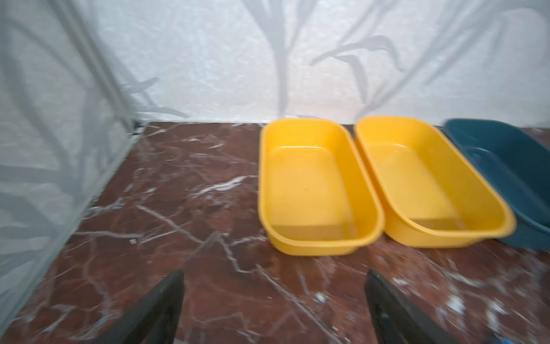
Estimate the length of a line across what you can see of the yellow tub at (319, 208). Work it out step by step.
True size ≈ 16.5 cm
Edges: (258, 187), (373, 187)
Size in pixels = 373 - 258 = 115 px
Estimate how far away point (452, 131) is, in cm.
41.0
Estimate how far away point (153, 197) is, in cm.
34.2
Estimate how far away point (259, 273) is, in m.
0.266
